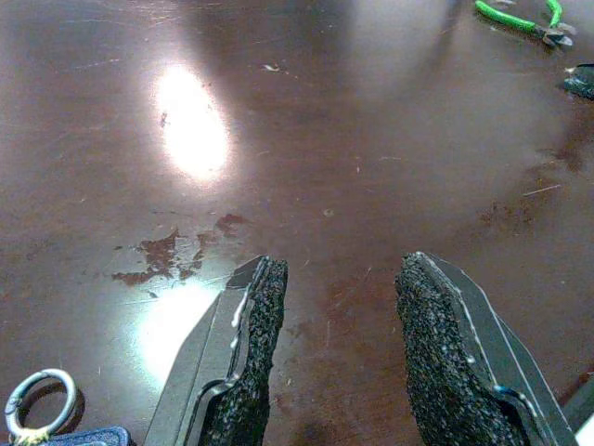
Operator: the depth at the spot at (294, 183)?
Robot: roughly 226mm
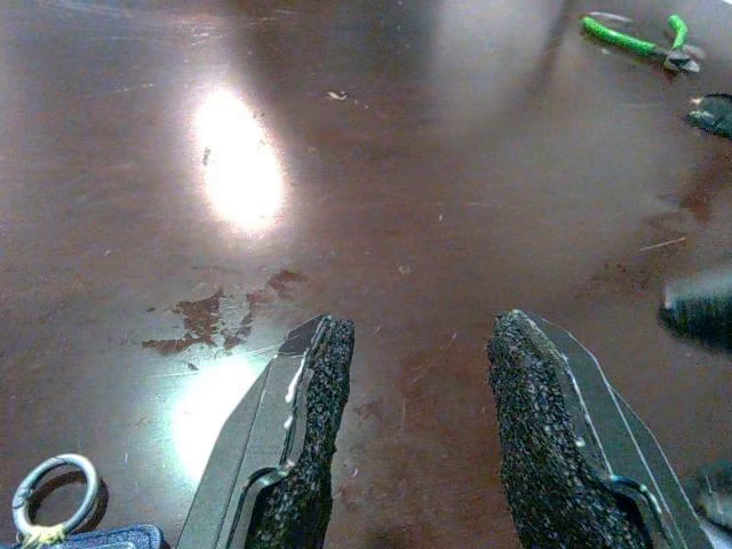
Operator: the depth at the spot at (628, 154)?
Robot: roughly 294mm
